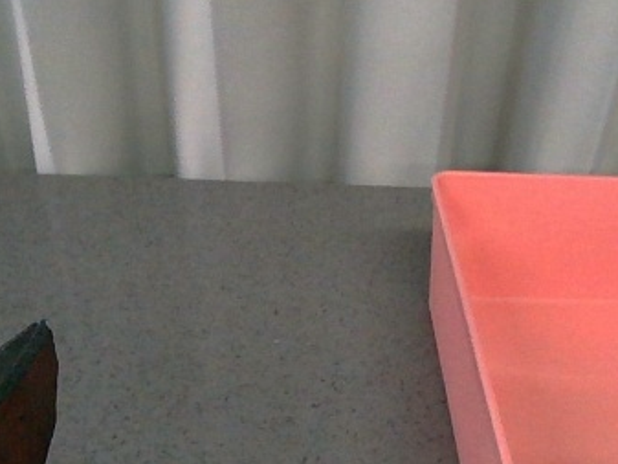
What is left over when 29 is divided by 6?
The remainder is 5.

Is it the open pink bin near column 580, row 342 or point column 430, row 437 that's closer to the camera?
point column 430, row 437

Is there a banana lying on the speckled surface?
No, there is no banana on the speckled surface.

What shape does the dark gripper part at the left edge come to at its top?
It comes to a point at its top.

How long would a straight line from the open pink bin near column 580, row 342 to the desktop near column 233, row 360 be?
23.8 cm

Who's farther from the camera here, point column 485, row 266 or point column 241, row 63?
point column 241, row 63

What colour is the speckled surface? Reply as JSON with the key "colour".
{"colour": "grey"}

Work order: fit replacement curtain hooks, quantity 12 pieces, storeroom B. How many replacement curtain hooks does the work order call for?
The work order calls for 12 pieces.

